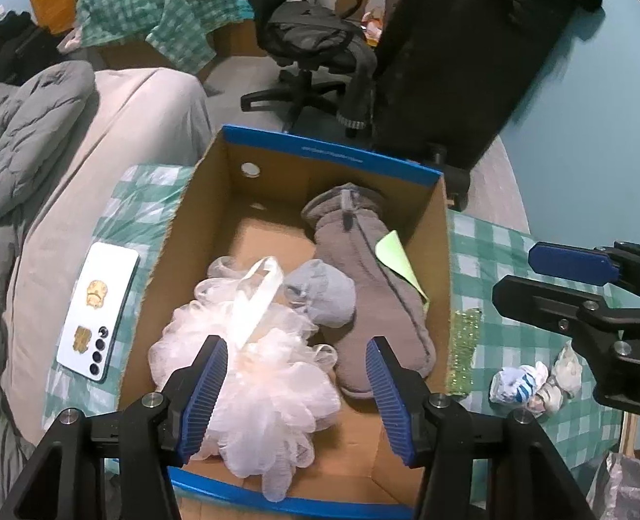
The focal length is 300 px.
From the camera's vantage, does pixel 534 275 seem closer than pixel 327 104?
Yes

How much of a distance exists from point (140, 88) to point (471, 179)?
4.251ft

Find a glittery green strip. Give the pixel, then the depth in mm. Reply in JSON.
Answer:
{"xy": [463, 350], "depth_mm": 290}

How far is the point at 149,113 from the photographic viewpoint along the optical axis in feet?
2.263

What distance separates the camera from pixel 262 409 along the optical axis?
167 mm

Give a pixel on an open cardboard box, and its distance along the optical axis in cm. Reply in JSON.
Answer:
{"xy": [199, 208], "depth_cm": 24.5}

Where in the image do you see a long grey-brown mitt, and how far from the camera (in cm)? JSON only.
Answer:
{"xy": [375, 286], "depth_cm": 25.8}

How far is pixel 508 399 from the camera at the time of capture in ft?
0.839

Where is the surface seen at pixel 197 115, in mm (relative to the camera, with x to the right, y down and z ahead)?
(-409, -499, 883)

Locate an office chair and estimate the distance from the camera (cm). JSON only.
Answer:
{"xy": [311, 46], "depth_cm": 83.4}

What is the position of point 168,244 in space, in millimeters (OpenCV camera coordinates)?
(-109, -12, 198)

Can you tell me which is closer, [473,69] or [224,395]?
[224,395]

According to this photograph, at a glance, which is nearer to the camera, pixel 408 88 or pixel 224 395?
pixel 224 395

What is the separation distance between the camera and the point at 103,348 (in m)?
0.239

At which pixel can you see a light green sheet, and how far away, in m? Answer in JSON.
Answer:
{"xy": [397, 259], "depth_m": 0.265}

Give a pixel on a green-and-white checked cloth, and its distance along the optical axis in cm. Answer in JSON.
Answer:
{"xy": [483, 247], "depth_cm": 36.5}

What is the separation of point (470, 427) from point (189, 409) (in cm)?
7.6

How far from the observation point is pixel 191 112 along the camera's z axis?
2.742 ft

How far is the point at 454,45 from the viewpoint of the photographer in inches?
26.03

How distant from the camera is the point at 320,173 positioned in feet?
0.937

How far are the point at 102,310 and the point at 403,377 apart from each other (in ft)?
1.004

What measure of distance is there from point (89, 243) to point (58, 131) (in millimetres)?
551

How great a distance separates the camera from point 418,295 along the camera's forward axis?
0.811ft
